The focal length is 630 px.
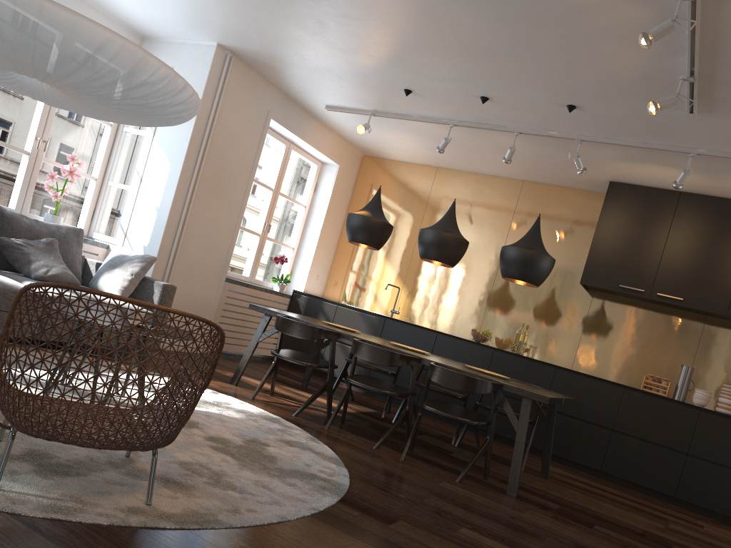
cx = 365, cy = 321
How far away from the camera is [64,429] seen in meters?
1.99

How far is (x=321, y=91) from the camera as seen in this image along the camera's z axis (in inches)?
239

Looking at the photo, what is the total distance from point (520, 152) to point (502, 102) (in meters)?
1.20

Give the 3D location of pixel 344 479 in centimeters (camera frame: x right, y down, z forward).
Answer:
(-11, 82, 329)

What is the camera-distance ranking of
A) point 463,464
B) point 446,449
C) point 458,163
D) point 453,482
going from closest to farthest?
point 453,482
point 463,464
point 446,449
point 458,163

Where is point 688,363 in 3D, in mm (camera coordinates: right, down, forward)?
(3149, 411, 6155)

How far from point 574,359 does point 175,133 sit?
4529 mm

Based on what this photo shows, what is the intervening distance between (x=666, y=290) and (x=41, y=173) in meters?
51.4

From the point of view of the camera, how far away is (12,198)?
30.4 meters

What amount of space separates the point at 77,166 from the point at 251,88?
1.77 metres

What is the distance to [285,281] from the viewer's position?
7.40 m

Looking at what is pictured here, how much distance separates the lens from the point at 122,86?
2.65 metres

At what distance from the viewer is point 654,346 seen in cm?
631

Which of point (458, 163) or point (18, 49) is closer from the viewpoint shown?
point (18, 49)

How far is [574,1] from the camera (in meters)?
3.38

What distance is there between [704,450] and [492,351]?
203cm

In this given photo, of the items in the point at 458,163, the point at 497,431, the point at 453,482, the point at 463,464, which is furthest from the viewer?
the point at 458,163

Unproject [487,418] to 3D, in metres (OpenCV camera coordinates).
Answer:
(0.84, 0.66, 4.31)

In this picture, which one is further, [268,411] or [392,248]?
[392,248]

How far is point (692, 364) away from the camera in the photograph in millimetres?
6140

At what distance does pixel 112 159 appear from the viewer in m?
6.00

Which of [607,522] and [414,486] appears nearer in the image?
[414,486]

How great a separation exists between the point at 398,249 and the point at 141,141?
4727 centimetres
